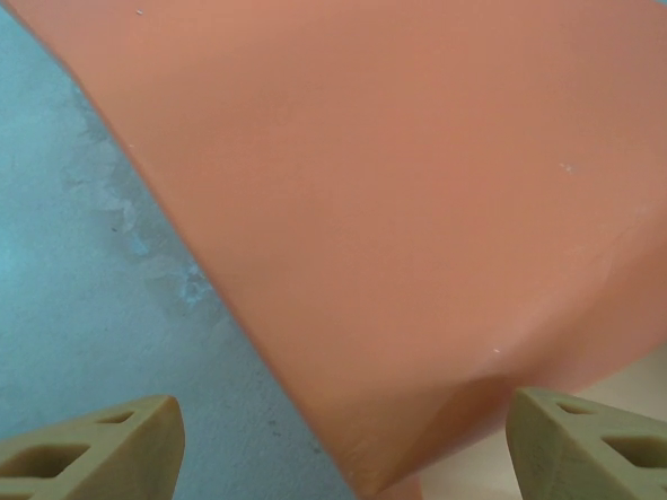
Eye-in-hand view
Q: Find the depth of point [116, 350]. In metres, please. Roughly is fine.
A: 0.17 m.
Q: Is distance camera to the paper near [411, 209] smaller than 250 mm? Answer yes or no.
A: Yes.
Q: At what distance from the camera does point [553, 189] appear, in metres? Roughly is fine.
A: 0.11 m.
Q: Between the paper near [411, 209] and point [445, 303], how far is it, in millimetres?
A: 25 mm.
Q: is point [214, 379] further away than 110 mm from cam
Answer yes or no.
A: Yes.
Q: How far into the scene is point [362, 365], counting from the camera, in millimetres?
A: 97 mm.
